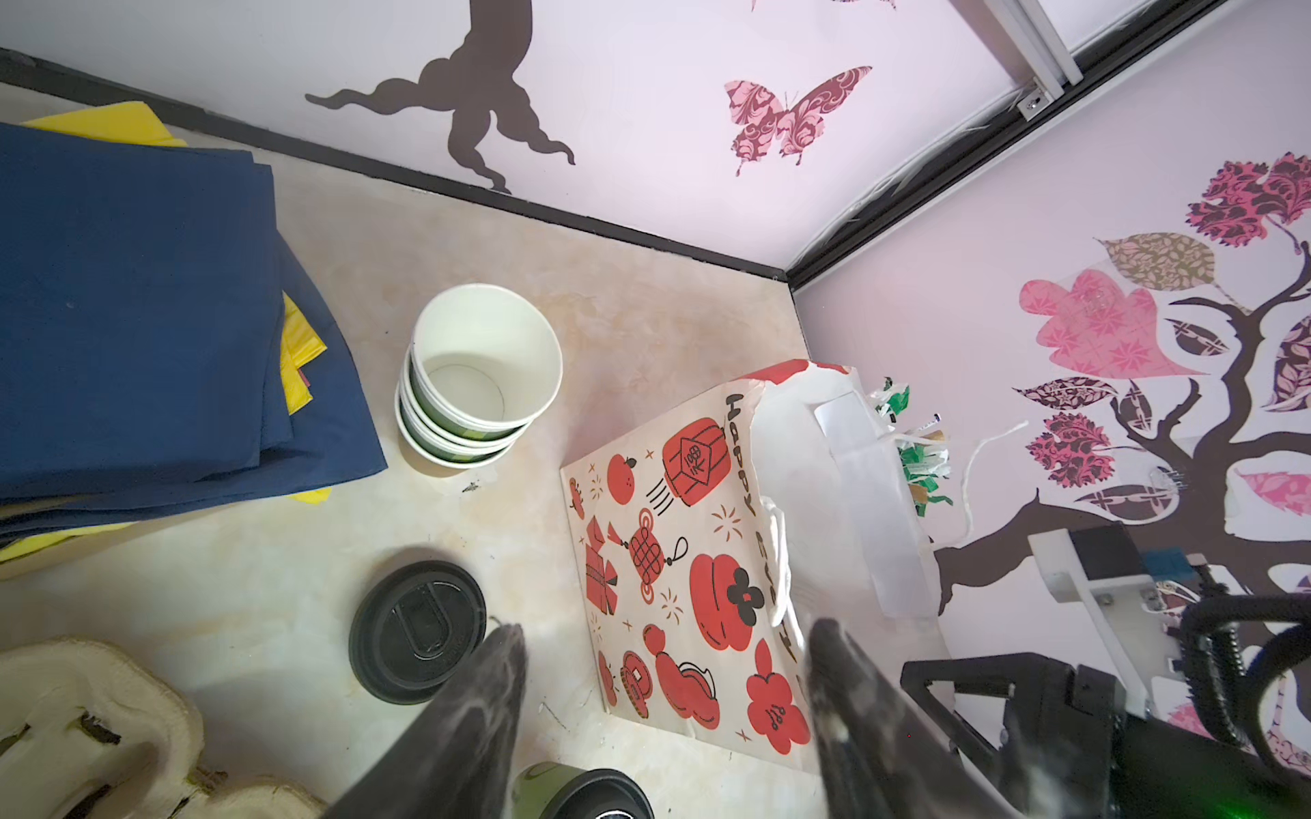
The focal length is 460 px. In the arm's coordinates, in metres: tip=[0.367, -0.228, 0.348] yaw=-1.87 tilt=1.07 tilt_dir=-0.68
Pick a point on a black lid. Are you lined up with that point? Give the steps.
Black lid: at (420, 618)
Spot straight below the gripper: (411, 652)
Offset right in the image ≈ 0.002 m
Offset up in the image ≈ 0.021 m
Image right, in the arm's axes = (cos(yaw), sin(yaw)) = (cos(-1.87), sin(-1.87)) = (-0.295, -0.956)
Image up, in the arm's axes = (-sin(yaw), cos(yaw)) = (0.956, -0.295)
Move = offset right × image right + offset up × image up = 0.002 × (-0.295, -0.956) + 0.021 × (0.956, -0.295) = (0.019, -0.008) m
Target = tip + move = (0.367, -0.228) + (0.019, -0.008) = (0.386, -0.236) m
Distance to move = √(0.019² + (-0.008)²) = 0.021 m
Lined up (within 0.02 m)? 0.021 ≥ 0.02, so no
